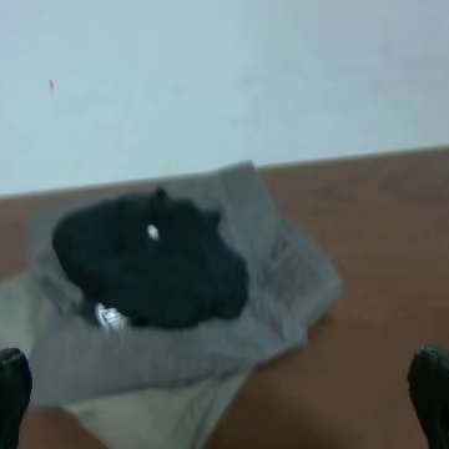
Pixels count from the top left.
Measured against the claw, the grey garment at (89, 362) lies left.
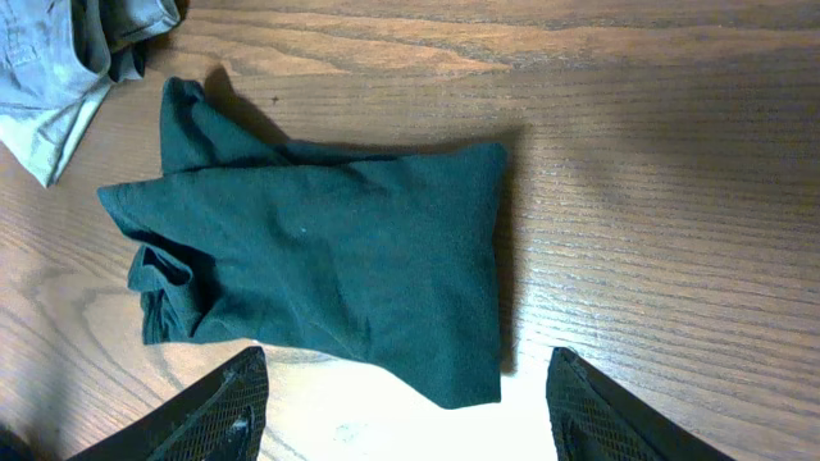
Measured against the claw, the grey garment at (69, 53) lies left.
